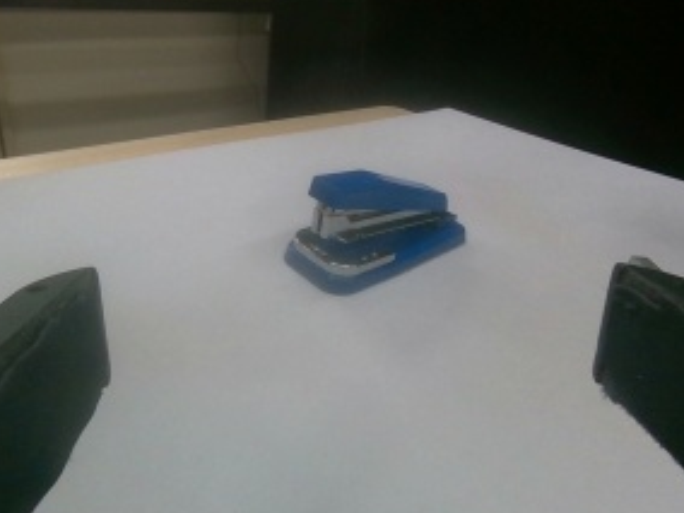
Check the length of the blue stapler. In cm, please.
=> 10.8
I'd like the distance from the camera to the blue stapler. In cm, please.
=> 33.4
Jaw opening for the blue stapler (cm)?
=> 7.0
